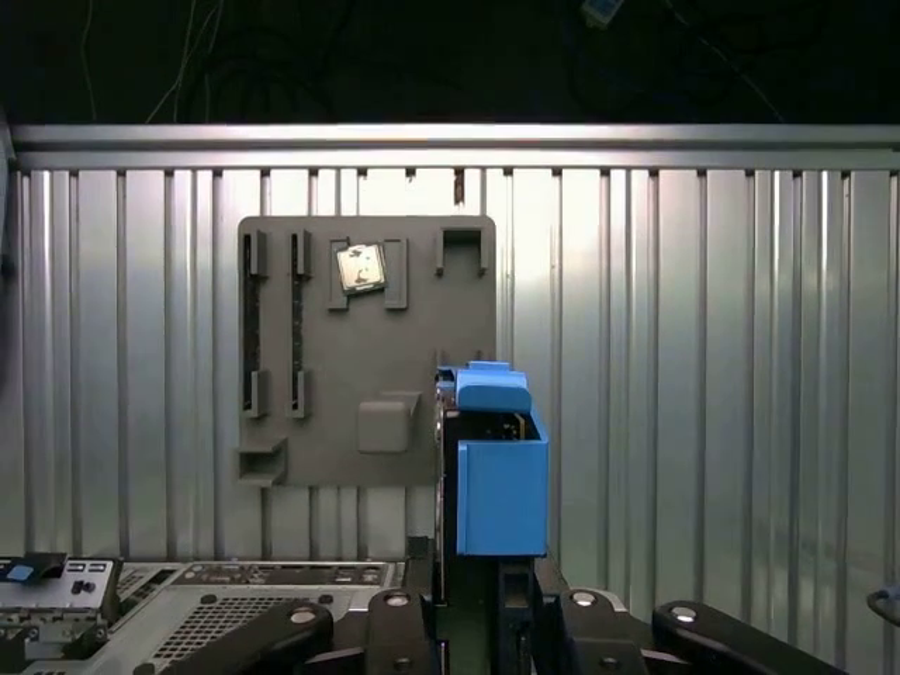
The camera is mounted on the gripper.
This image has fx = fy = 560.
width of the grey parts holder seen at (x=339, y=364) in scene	19.7 centimeters
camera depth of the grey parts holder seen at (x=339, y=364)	44.6 centimeters
